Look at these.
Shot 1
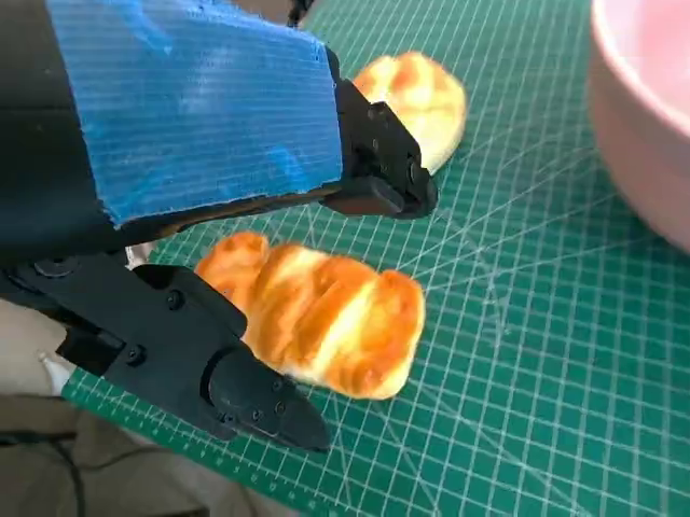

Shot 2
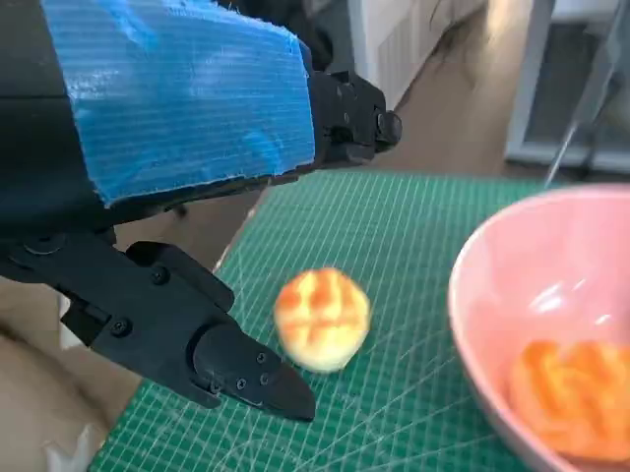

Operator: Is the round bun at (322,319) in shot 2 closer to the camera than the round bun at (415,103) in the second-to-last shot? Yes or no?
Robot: no
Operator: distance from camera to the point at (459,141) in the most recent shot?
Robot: 1665 mm
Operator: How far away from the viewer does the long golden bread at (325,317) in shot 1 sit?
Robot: 163 mm
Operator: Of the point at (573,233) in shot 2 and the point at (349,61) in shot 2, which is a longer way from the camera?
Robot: the point at (349,61) in shot 2
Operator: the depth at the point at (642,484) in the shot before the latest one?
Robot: 159 mm
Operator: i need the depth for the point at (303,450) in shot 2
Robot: 262 mm
